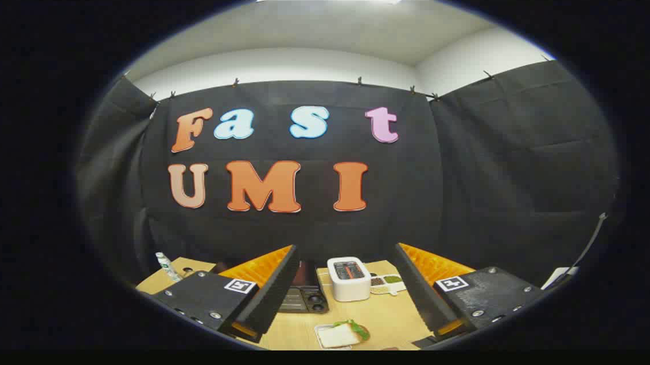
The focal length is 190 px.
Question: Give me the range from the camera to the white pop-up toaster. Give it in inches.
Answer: 19.8

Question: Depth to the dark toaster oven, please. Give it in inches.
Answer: 16.1

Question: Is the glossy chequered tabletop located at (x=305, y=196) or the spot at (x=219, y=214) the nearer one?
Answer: can't see any glossy chequered tabletop

